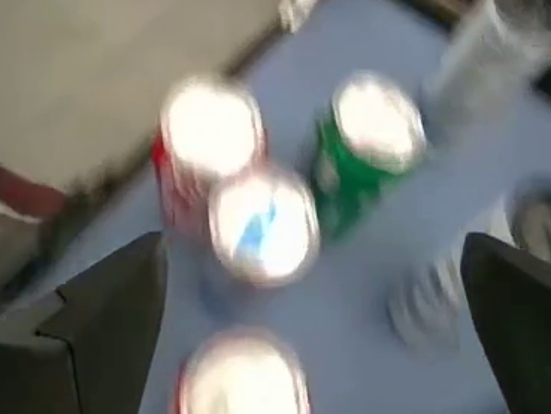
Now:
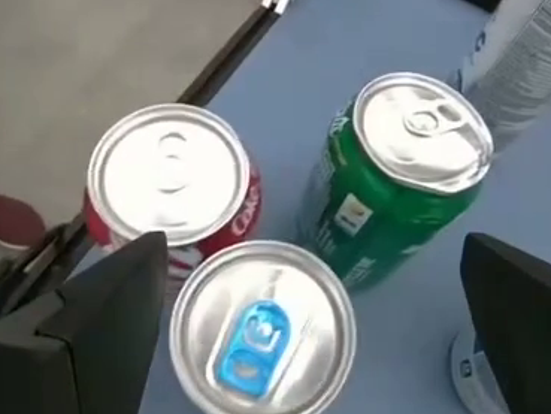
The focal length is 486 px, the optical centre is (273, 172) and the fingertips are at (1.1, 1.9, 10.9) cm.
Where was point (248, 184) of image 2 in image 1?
[261, 140]
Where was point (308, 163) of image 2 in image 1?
[299, 135]
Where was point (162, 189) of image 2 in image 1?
[205, 135]
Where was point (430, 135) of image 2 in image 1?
[382, 122]
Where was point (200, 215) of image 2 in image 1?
[229, 156]
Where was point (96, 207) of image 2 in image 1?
[164, 139]
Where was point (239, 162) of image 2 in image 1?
[255, 124]
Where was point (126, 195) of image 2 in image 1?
[183, 137]
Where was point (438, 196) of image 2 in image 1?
[382, 165]
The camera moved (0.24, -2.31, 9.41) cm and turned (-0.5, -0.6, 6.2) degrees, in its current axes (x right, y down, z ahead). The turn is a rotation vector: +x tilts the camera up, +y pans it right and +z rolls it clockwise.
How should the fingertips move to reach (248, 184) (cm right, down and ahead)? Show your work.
Match in image 1: (261, 140)
Lens distortion: small
With the camera's turn undone = (261, 140) rotated by (0.5, 0.6, -6.2) degrees = (262, 137)
Shift in y = 137 − 184 = -47 px
Pixels from centre = 137 − 172 = -35 px
Depth = (focal length × move down − pixels from centre × move ahead) / shift = (486 × (-2.31) − (-35) × 9.41) / (-47) = (-1122.66 − (-329.35)) / (-47) = -793.31 / (-47) = 16.9 cm
Right of the camera = (x − centre x) × depth / focal length = (248 − 273) × 16.9 / 486 = -0.9 cm
Down from the camera = (y − centre y) × depth / focal length = (184 − 172) × 16.9 / 486 = 0.4 cm
Offset = (right, down, depth) − fingertips = (-0.9, 0.4, 16.9) − (1.1, 1.9, 10.9) = (-2.0, -1.5, 6.0) cm
If I closed now, would that point be between the fingertips? no
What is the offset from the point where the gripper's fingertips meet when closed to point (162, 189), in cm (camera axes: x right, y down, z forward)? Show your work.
Match in image 1: (205, 135)
Lens distortion: small
With the camera's turn undone = (205, 135) rotated by (0.5, 0.6, -6.2) degrees = (206, 138)
Shift in y = 138 − 189 = -51 px
Pixels from centre = 138 − 172 = -34 px
Depth = (focal length × move down − pixels from centre × move ahead) / shift = (486 × (-2.31) − (-34) × 9.41) / (-51) = (-1122.66 − (-319.94)) / (-51) = -802.72 / (-51) = 15.7 cm
Right of the camera = (x − centre x) × depth / focal length = (162 − 273) × 15.7 / 486 = -3.6 cm
Down from the camera = (y − centre y) × depth / focal length = (189 − 172) × 15.7 / 486 = 0.5 cm
Offset = (right, down, depth) − fingertips = (-3.6, 0.5, 15.7) − (1.1, 1.9, 10.9) = (-4.7, -1.4, 4.8) cm
If I closed now, would that point be between the fingertips? no
